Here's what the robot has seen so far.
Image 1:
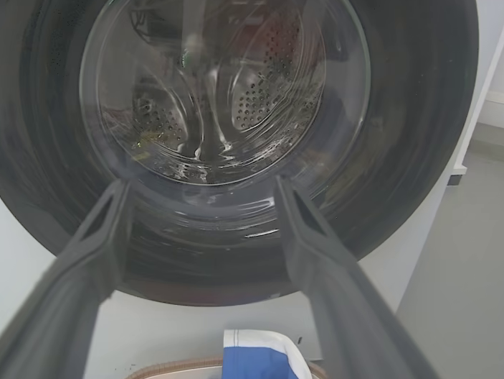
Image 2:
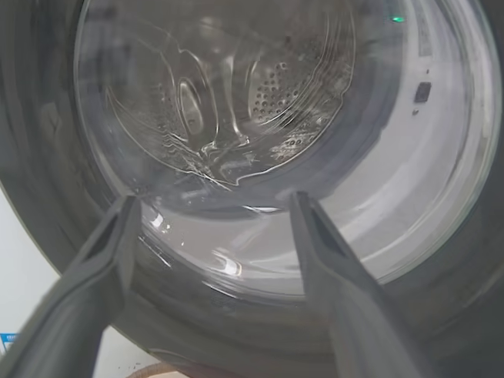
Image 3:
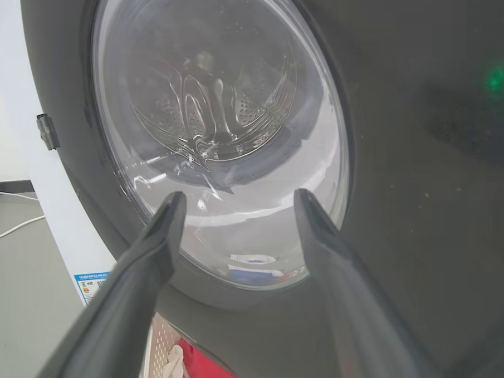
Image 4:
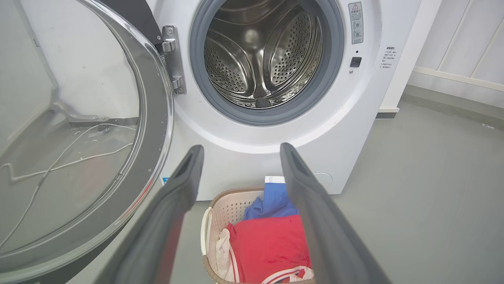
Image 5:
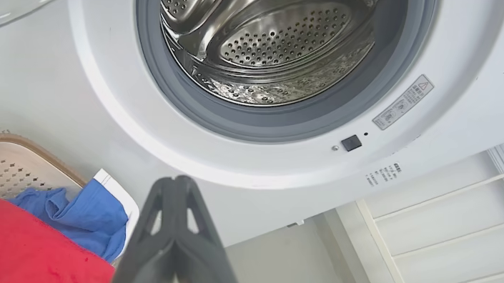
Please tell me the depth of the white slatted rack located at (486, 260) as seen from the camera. approximately 157.8 cm
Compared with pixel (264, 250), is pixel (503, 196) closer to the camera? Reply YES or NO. NO
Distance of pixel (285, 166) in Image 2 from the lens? approximately 44.6 cm
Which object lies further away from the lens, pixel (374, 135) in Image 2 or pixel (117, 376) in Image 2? pixel (117, 376) in Image 2
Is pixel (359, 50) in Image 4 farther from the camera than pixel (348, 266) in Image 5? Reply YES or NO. NO
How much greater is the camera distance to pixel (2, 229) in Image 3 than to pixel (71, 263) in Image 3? approximately 33.1 cm
